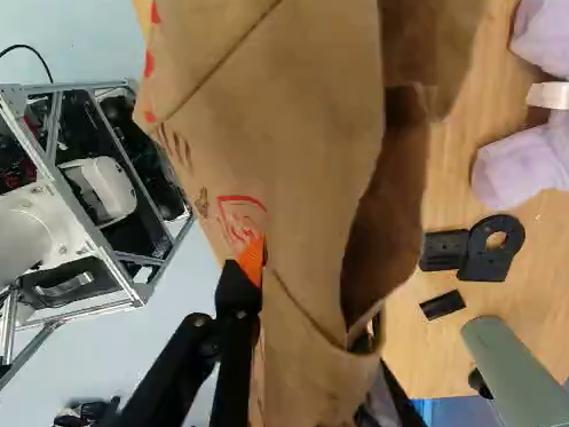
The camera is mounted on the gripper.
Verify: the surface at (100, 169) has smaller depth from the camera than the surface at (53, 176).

No.

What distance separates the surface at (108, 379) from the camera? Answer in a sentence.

The depth is 1805 mm.

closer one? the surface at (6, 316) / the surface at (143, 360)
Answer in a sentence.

It's the surface at (6, 316).

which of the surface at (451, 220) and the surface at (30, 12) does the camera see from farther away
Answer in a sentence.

That's the surface at (30, 12).

